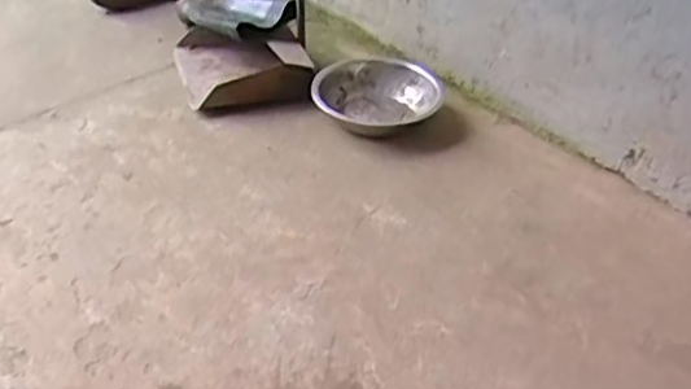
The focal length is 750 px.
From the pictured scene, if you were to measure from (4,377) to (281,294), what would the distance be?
0.393 metres

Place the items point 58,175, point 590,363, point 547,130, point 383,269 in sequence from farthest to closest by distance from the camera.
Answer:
point 547,130
point 58,175
point 383,269
point 590,363

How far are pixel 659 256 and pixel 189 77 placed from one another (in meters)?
1.048

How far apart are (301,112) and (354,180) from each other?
0.212 m

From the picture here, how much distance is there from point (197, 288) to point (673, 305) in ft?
2.474

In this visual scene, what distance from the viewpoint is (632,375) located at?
1.073m

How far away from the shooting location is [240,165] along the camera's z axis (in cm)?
143.2

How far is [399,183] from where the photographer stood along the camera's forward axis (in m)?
1.428

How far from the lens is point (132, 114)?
1.520 m

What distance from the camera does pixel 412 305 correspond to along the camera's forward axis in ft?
3.776

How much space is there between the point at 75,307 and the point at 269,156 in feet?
1.595

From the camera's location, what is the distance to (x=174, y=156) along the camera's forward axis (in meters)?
1.443

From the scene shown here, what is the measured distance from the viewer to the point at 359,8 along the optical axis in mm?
1931

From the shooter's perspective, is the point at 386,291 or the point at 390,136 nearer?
the point at 386,291

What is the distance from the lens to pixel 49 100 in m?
1.601

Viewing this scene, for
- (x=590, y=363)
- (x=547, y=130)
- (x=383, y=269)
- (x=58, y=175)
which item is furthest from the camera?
(x=547, y=130)

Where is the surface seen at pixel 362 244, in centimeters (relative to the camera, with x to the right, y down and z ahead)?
(2.8, 8.4, 126.4)

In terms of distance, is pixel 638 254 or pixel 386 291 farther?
pixel 638 254

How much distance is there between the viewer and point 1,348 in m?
1.043

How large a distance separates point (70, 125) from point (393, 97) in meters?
0.670

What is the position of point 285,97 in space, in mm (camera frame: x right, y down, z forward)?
(-121, -197, 1540)

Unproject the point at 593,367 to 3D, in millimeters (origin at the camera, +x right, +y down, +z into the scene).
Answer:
(357, 250, 1084)

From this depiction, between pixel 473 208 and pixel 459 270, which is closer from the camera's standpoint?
pixel 459 270
